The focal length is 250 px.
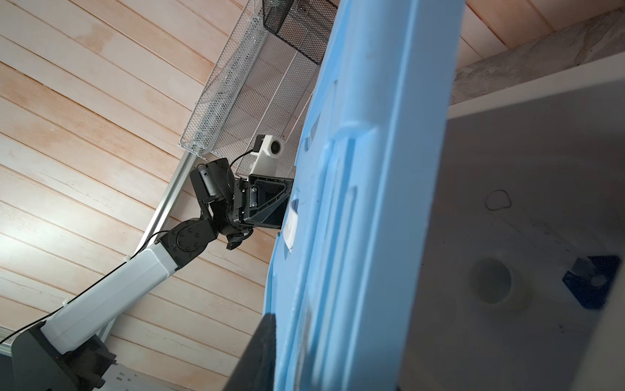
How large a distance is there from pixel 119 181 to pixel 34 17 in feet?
1.223

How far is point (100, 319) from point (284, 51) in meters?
0.607

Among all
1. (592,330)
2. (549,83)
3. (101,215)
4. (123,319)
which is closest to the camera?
(549,83)

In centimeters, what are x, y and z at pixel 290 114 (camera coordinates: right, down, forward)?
(-5.8, -19.8, 63.1)

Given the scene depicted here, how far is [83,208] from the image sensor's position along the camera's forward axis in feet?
2.015

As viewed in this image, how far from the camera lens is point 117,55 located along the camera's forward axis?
1.852 ft

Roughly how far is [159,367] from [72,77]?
75.0 centimetres

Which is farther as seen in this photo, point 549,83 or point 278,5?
point 278,5

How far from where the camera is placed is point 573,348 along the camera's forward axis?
0.653 feet

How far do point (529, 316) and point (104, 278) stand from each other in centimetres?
52.6

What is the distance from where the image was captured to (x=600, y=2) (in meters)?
0.284

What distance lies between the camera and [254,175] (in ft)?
1.195

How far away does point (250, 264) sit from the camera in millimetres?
718

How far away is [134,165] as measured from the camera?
617mm

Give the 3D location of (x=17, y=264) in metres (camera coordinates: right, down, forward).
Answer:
(-0.733, 0.160, 0.609)

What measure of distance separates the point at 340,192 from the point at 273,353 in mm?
53

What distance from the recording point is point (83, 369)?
354mm

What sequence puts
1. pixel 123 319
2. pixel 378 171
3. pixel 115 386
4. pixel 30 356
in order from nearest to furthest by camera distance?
pixel 378 171 < pixel 30 356 < pixel 115 386 < pixel 123 319

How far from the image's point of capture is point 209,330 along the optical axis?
2.406 ft

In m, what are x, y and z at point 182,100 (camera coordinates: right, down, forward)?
(-0.327, -0.225, 0.607)

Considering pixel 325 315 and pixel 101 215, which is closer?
pixel 325 315

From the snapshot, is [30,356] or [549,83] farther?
[30,356]

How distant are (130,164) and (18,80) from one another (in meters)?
0.282
